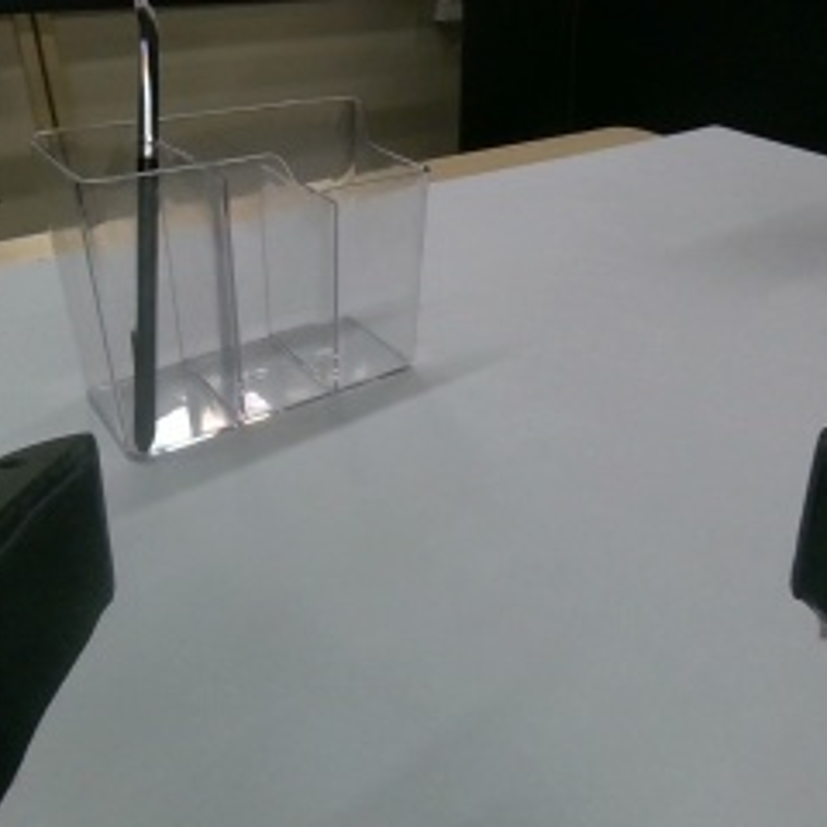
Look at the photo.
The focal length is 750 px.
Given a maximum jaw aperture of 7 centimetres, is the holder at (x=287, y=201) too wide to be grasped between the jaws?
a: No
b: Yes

b

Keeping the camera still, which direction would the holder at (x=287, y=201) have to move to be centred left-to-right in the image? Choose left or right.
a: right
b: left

a

